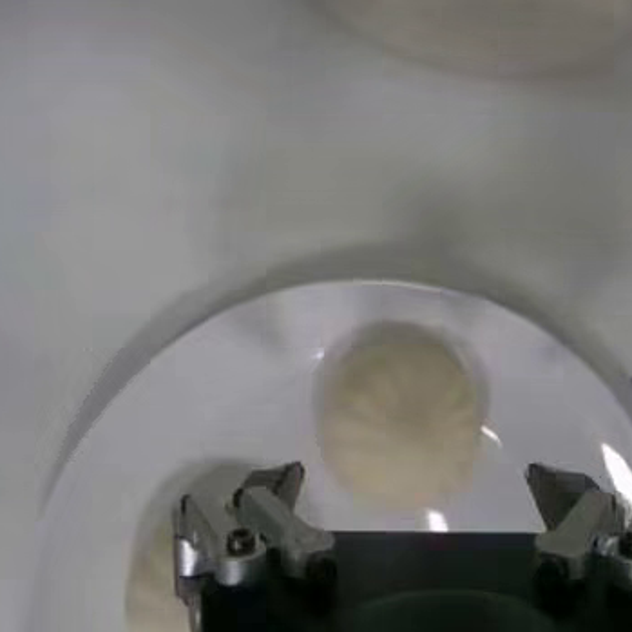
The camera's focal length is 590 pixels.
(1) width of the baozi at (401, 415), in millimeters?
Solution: 85 millimetres
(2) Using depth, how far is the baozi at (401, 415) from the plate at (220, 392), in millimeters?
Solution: 92 millimetres
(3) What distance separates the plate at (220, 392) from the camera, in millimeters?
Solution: 291 millimetres
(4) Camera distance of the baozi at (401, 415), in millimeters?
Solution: 307 millimetres
